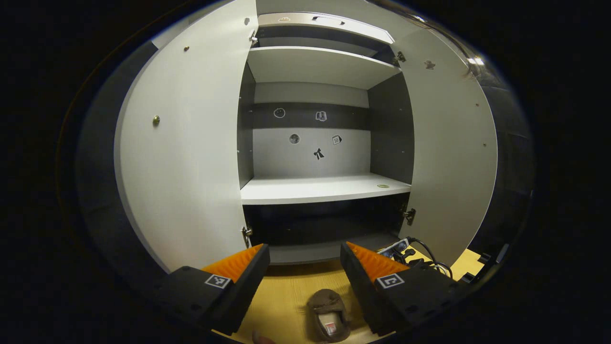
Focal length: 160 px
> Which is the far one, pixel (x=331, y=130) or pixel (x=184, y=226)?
pixel (x=331, y=130)
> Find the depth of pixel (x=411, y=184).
37 cm
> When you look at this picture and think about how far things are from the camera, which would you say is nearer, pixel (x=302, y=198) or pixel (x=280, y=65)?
pixel (x=302, y=198)
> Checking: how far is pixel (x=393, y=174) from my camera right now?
46 cm
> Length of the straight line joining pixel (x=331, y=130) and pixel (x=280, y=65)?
34 cm
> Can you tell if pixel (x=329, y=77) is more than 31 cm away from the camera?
yes
